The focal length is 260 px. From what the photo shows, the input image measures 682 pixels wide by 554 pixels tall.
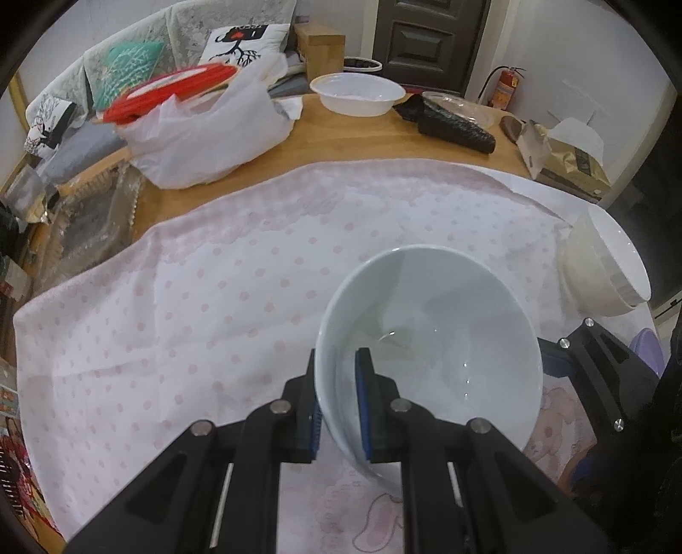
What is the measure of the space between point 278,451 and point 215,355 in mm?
114

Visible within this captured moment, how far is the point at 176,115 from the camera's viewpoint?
154mm

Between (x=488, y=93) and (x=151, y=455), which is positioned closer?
(x=151, y=455)

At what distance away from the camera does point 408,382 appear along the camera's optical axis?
0.144m

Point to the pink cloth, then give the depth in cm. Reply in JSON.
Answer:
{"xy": [213, 273], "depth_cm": 18.8}

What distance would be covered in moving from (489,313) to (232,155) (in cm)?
24.0

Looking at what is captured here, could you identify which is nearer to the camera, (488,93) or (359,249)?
(359,249)

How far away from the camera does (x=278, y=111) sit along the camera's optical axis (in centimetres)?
21.6

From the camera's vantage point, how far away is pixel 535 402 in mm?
94

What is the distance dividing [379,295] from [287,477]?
124 mm

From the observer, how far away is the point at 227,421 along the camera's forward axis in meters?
0.141

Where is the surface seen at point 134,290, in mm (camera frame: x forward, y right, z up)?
(173, -177, -2)

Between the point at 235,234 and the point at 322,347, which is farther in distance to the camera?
the point at 235,234

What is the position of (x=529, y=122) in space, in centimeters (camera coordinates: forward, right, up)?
(27.0, 30.2, 26.4)

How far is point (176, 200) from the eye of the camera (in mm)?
225

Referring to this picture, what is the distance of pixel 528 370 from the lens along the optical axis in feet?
0.351

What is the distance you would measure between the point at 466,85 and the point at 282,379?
7.687 feet

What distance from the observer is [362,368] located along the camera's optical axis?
0.335 feet
